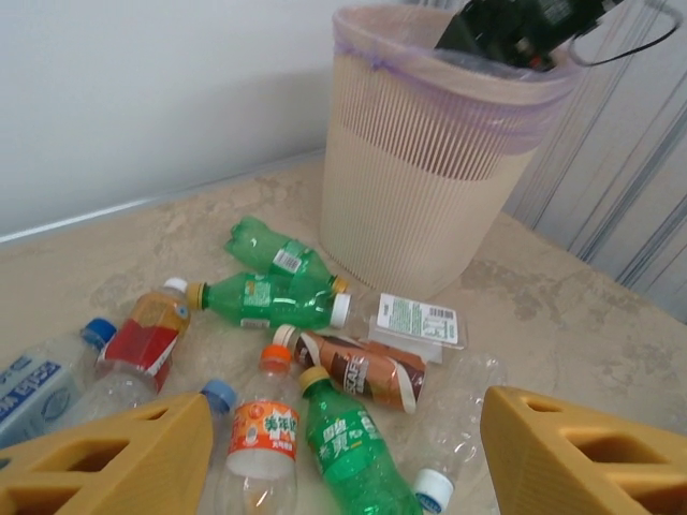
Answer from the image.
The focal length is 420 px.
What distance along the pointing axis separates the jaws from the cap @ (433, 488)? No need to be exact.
6 in from the fingertips.
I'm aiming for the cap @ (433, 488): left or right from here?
Easy: right.
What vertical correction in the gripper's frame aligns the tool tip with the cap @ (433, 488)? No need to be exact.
Shift 10 in down.
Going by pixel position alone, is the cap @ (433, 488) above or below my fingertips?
In the photo, the cap @ (433, 488) is below the fingertips.
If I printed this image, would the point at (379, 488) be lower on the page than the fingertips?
Yes.
